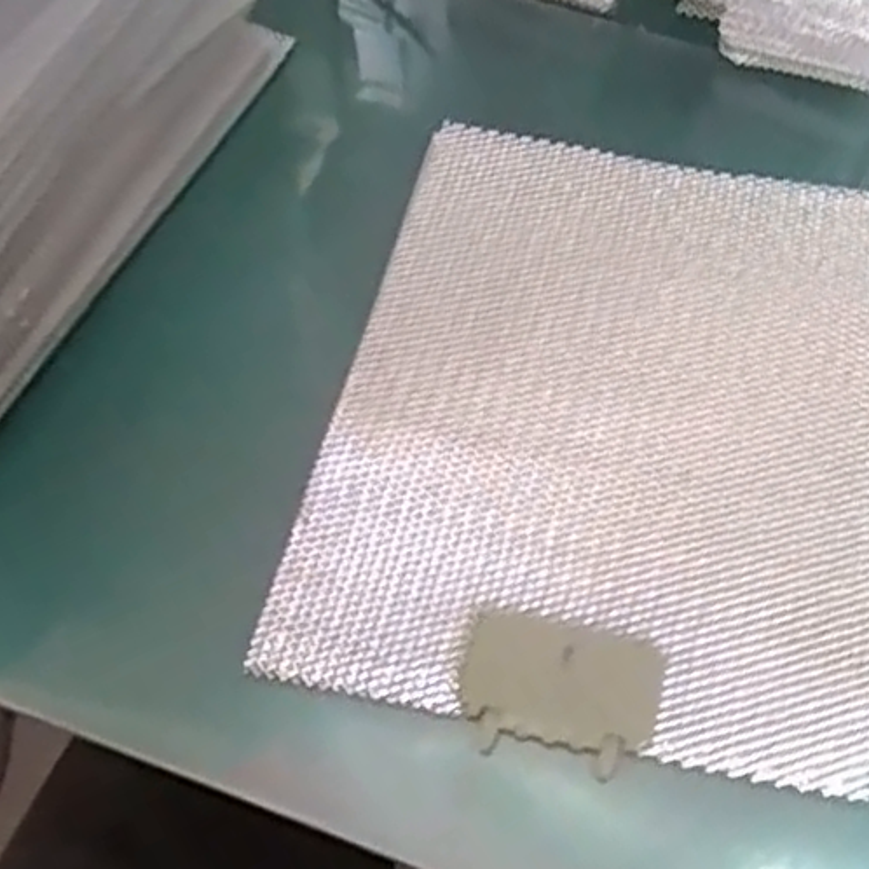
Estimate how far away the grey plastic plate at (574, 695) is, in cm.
49.5
